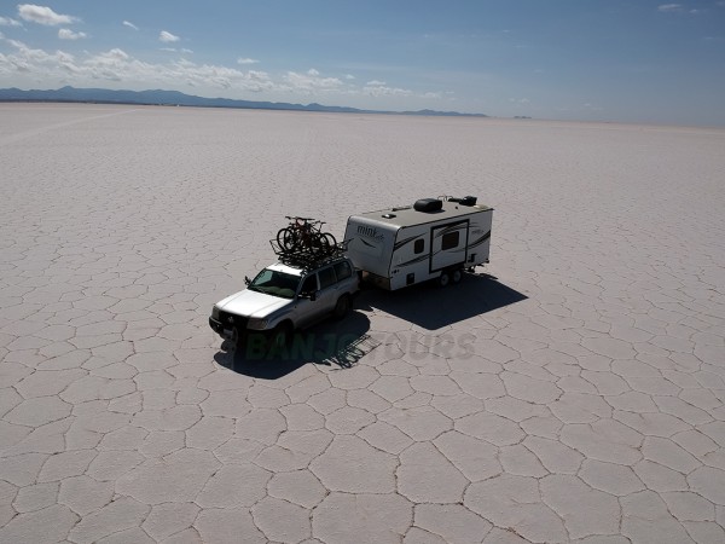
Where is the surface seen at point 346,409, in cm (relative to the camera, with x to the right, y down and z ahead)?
(-29, 240, 921)

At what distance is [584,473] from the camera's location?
25.6ft

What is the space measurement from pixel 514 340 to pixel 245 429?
6.42 m

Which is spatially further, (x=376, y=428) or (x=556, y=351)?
(x=556, y=351)

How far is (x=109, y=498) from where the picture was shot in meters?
7.12

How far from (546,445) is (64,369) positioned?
8.94 m

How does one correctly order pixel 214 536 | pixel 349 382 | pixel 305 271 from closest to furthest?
pixel 214 536 < pixel 349 382 < pixel 305 271

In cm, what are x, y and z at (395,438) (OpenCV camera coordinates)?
(54, 268, 848)

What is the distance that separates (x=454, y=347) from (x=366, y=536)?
5.57 metres

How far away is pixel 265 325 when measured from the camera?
10688mm

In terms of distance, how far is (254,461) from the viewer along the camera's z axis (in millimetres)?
7891

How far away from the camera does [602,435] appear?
8.65 meters

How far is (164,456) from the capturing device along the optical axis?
7938 millimetres

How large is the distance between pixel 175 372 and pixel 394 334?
4.82 metres

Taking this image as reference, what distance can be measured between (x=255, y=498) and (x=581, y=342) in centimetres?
814

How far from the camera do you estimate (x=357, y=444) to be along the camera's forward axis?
8312mm

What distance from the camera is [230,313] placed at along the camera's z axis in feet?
35.8

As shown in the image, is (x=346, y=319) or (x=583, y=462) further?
(x=346, y=319)

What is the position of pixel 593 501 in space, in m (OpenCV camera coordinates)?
(3.20, 3.17, 7.28)

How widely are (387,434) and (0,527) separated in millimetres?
5351

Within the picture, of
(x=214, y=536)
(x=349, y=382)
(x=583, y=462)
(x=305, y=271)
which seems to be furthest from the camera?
(x=305, y=271)

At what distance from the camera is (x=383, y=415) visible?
906 cm

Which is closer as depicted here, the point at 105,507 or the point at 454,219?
the point at 105,507
